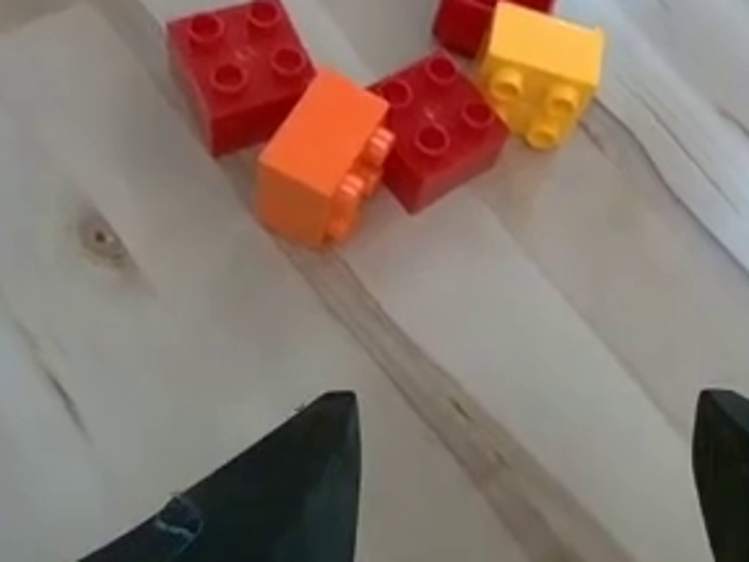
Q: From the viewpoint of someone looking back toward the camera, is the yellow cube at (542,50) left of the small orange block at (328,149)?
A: yes
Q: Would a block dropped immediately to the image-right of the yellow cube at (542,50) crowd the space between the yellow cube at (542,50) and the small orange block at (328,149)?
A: no
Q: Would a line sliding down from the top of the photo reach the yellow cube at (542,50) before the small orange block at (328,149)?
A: yes
